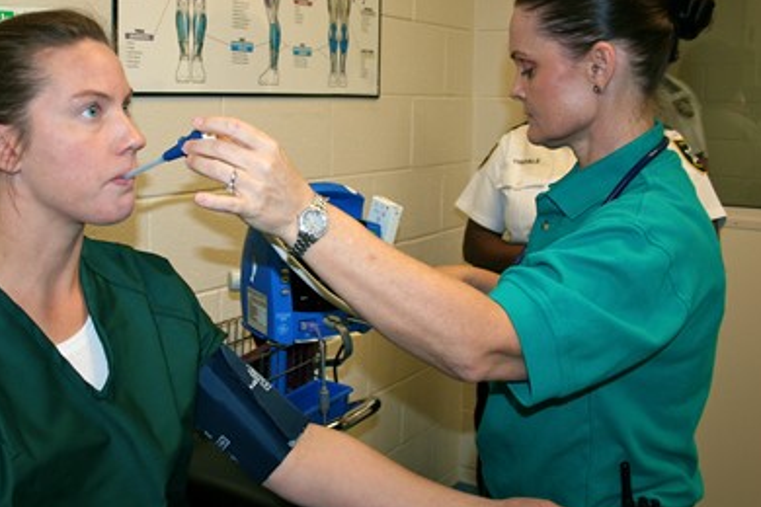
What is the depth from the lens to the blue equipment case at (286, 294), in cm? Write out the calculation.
Edges: (312, 184), (311, 341)
Actual size parallel to the image plane: about 31.2 cm
Size in the image = sqrt((312 - 311)^2 + (341 - 184)^2) = 157 px
Focal length: about 850 px
Depth = focal length * actual size / size in the image = 850 * 31.2 / 157 = 168.9 cm
